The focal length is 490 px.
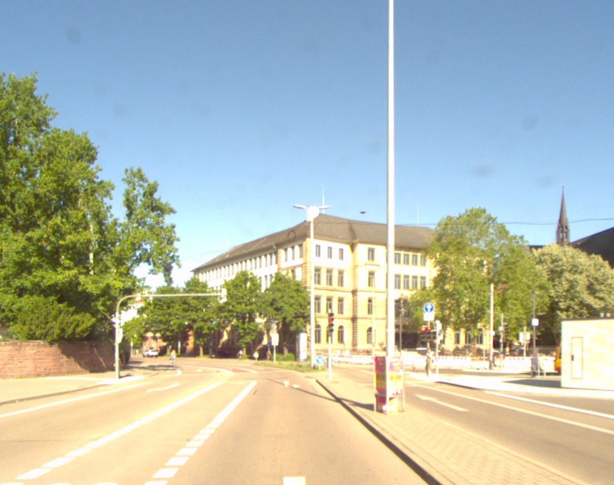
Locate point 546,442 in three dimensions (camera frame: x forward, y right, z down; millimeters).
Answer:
(8432, 4285, 3569)

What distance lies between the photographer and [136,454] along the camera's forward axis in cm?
760

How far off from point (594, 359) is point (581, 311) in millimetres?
51562

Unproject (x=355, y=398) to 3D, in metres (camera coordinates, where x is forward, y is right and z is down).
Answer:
(14.96, 1.51, 4.91)

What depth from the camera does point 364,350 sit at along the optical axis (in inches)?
2727

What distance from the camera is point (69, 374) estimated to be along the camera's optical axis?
3097 cm

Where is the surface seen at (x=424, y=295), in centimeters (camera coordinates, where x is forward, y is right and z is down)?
(6757, 1578, 754)

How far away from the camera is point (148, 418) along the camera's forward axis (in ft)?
39.3

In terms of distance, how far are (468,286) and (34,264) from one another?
4933cm

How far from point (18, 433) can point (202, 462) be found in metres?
5.69

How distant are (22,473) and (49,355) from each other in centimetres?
2661

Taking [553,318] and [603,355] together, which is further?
[553,318]

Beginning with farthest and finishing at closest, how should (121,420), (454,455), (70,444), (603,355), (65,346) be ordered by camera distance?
1. (65,346)
2. (603,355)
3. (121,420)
4. (70,444)
5. (454,455)

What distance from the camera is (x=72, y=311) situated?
30.7m

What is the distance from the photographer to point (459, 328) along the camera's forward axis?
251 feet

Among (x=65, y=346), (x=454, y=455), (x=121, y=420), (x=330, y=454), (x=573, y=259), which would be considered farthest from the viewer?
(x=573, y=259)

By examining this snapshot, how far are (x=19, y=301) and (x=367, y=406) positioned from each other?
26.6m

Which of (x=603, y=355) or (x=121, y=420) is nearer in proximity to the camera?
(x=121, y=420)

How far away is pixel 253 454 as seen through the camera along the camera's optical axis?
7400 millimetres

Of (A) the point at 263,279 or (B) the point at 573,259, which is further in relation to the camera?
(A) the point at 263,279

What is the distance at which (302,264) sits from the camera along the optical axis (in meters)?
78.5

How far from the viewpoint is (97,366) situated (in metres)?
34.5

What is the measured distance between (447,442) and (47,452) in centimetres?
695
